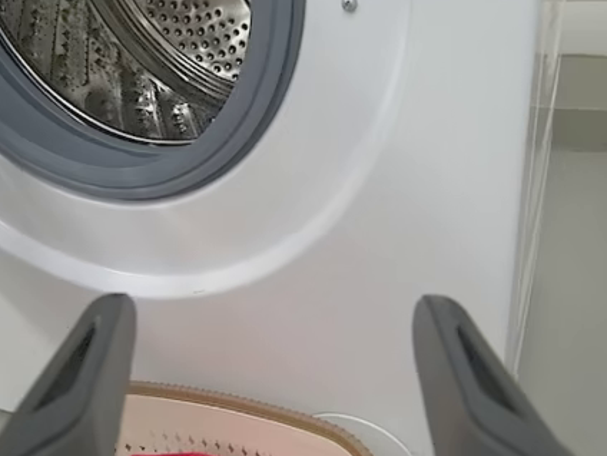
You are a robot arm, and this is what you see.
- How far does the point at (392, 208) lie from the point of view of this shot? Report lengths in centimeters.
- 45.6 cm
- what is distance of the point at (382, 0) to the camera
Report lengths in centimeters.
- 41.1 cm
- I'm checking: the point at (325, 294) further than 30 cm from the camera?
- yes
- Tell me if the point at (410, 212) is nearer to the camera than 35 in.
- yes
